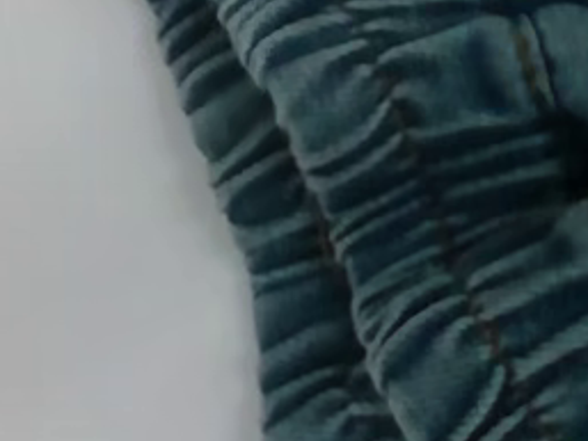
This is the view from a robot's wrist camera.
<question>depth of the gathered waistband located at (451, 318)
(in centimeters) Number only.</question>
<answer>19.5</answer>
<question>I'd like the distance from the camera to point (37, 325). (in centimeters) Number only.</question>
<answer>23.1</answer>
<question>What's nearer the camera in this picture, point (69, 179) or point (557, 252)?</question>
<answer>point (557, 252)</answer>
